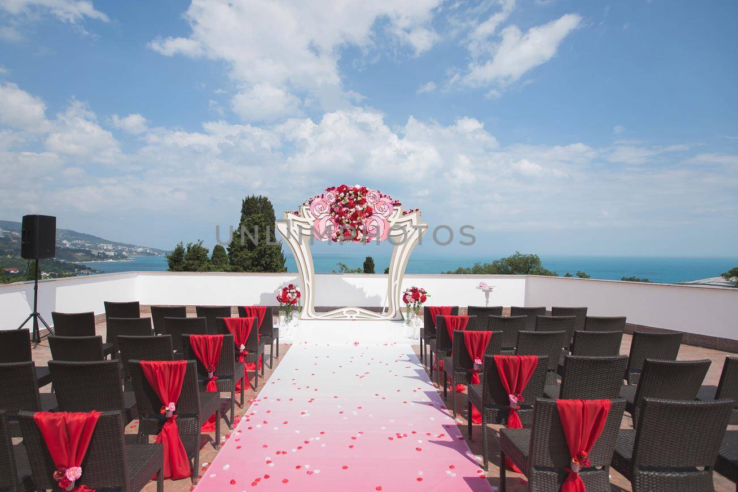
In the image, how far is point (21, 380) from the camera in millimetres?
2702

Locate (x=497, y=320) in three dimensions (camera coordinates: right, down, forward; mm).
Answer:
(1460, 846, 4968)

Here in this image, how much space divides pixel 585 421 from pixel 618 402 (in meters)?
0.21

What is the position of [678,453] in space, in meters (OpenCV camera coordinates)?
(1.64, 1.11, 2.39)

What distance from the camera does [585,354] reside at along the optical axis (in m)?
4.46

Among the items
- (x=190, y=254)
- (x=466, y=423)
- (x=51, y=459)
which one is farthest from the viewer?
(x=190, y=254)

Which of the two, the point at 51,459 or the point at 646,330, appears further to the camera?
the point at 646,330

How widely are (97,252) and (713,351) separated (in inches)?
1045

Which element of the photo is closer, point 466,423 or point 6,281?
point 466,423

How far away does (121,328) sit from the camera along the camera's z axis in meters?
4.53

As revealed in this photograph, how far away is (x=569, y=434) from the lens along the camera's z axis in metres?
2.30

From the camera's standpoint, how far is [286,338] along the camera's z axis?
25.9ft

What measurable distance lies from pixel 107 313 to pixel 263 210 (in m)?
23.1

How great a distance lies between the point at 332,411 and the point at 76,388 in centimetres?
230

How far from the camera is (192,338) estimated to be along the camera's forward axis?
3.78 metres

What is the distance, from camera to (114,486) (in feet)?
6.75

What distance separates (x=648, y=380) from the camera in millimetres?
3082

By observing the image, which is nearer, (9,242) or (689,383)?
(689,383)

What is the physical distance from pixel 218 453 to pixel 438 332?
2836 millimetres

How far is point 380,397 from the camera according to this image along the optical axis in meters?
4.74

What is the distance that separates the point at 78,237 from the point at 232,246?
28.5 m

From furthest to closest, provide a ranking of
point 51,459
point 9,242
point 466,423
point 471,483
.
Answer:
point 9,242
point 466,423
point 471,483
point 51,459

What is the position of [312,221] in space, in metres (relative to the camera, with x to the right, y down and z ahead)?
(-1.20, -0.52, 8.74)
